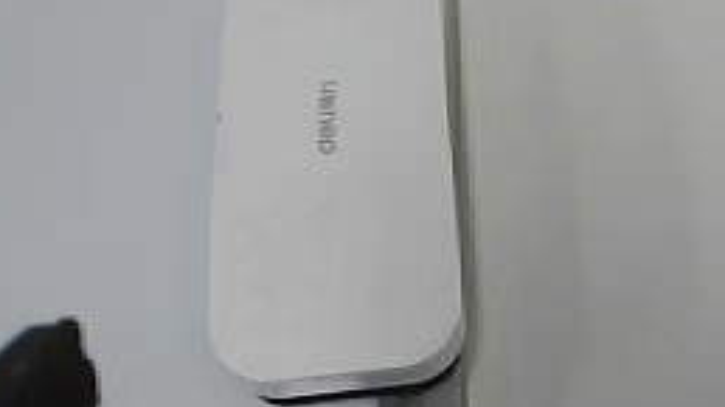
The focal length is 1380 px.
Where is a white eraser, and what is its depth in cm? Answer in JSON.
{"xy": [332, 209], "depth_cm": 33.0}
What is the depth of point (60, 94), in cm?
39.9
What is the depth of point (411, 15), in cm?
36.7
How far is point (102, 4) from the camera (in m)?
0.418
